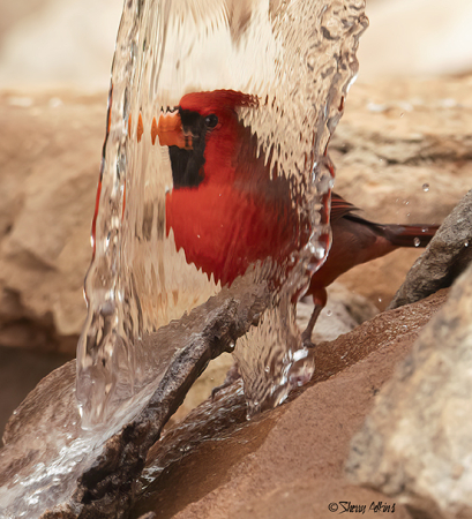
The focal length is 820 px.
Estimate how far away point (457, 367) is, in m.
0.32
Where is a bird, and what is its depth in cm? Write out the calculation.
Position in the image: (253, 201)
Endpoints: (151, 132), (354, 265)
Apparent size = √((354 − 151)² + (265 − 132)²) = 243 px
Real size ≈ 14.5 cm
Distance = focal length × real size / apparent size = 820 × 14.5 / 243 = 48.9 cm
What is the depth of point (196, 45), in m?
0.49
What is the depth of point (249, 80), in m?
0.49
